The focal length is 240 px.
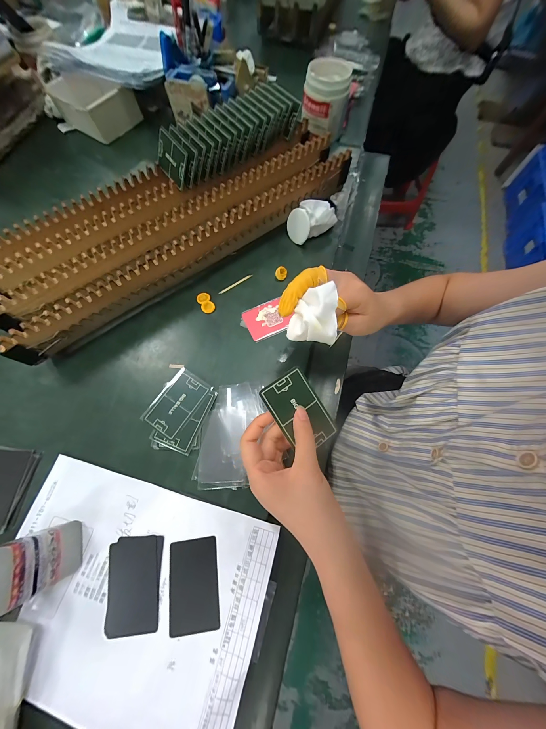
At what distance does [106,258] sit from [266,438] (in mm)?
338

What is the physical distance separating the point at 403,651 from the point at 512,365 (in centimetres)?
26.6

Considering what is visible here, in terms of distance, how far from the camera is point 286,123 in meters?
0.395

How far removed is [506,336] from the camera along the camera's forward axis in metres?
0.213

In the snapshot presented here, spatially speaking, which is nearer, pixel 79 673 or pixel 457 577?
pixel 457 577

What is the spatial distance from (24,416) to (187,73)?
664mm

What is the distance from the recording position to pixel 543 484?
16.3cm

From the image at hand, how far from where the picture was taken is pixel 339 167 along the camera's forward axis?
404mm

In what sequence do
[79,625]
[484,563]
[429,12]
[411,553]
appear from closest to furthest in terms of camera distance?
[484,563], [411,553], [79,625], [429,12]

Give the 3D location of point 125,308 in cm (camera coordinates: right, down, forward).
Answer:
(-22.3, -8.5, 36.2)

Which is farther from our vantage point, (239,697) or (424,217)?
(424,217)

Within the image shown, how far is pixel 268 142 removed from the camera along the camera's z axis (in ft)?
1.321

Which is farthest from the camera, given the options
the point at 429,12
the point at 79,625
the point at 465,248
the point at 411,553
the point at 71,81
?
the point at 465,248

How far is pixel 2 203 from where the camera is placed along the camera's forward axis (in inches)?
18.40

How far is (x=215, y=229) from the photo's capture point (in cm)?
35.1

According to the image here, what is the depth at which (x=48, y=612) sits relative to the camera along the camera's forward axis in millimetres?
260

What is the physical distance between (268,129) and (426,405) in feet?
1.553

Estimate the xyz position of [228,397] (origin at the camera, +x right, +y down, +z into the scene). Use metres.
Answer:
(-0.063, 0.047, 0.339)

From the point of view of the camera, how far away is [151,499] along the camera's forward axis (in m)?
0.296

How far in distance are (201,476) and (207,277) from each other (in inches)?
12.11

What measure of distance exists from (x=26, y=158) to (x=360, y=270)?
0.747m

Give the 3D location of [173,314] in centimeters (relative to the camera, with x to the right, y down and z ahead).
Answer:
(-16.1, -8.1, 38.6)

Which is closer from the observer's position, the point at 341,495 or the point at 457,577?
the point at 457,577
